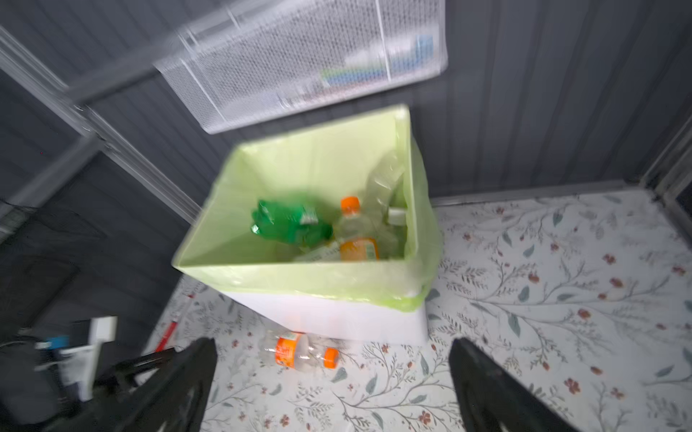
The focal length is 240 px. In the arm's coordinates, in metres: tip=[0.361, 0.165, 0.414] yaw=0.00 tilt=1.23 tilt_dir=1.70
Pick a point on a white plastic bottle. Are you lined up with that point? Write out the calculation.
White plastic bottle: at (287, 348)
Going straight down, the gripper lands at: (419, 422)
Offset right in the image ≈ -0.211 m
Offset up in the image ≈ 0.101 m
Image right, in the arm's axes = (cos(yaw), sin(yaw)) = (cos(0.00), sin(0.00)) = (1.000, 0.000)
Image up, in the arm's axes = (-sin(yaw), cos(yaw)) = (0.000, 1.000)
Move = offset right × image right + offset up × image up = -0.211 × (1.000, 0.000) + 0.101 × (0.000, 1.000) = (-0.211, 0.101) m
Goal = tip + move = (0.361, 0.165) + (-0.211, 0.101) = (0.150, 0.266) m
Length of the move = √((-0.211)² + 0.101²) = 0.234 m
Lined up (within 0.02 m)? 0.234 ≥ 0.02, so no
